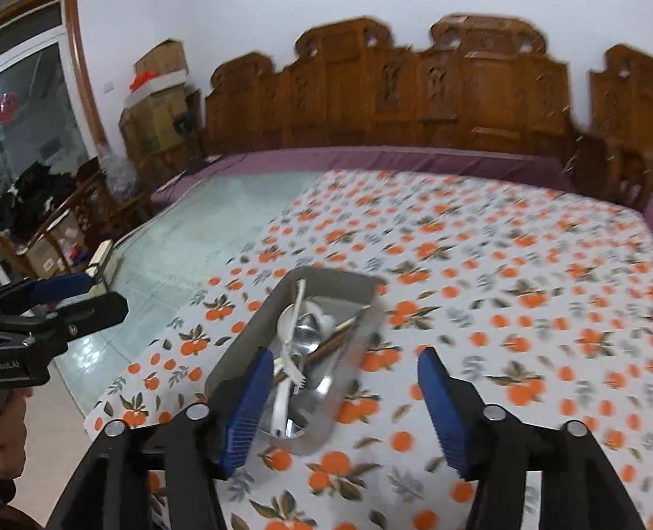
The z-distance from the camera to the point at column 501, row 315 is 31.8 centimetres.
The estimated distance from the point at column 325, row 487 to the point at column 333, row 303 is 23.2 centimetres.
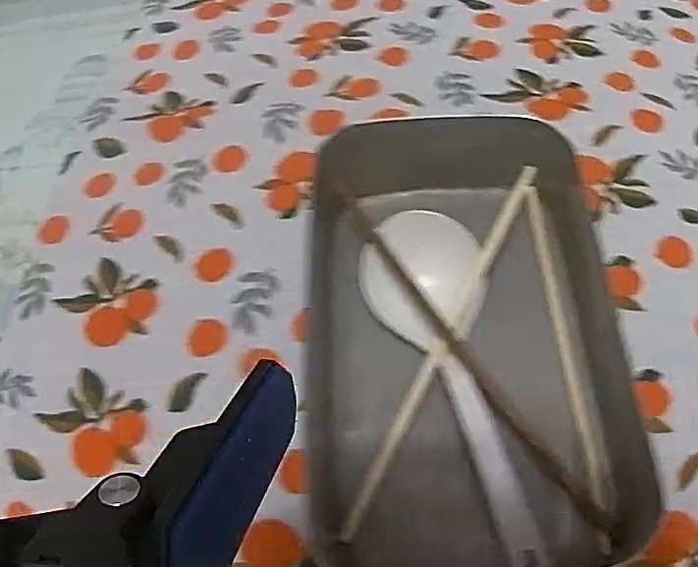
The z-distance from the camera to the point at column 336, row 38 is 41.2 centimetres.
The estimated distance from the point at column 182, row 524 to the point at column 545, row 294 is 23.6 centimetres.
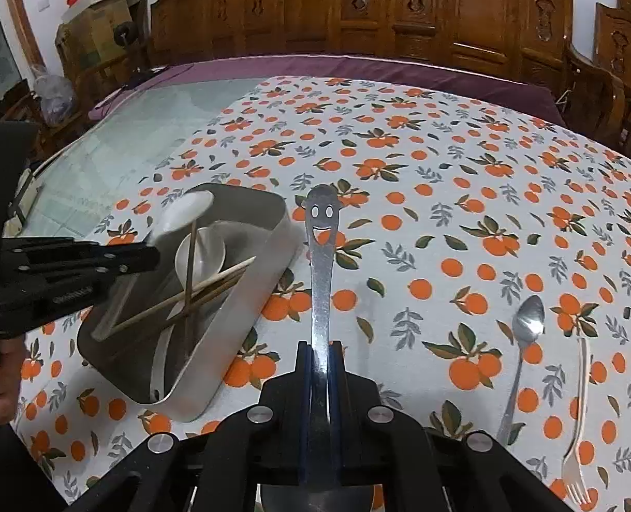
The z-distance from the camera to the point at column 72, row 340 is 27.0 centimetres.
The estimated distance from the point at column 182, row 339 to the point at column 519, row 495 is 26.6 centimetres.
